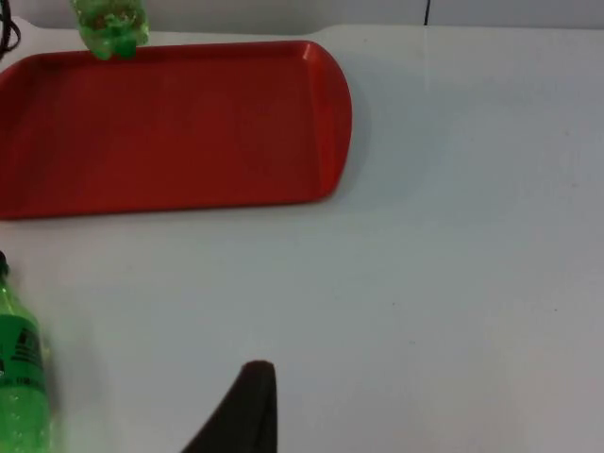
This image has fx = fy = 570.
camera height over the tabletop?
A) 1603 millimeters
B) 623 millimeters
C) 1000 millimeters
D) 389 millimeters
D
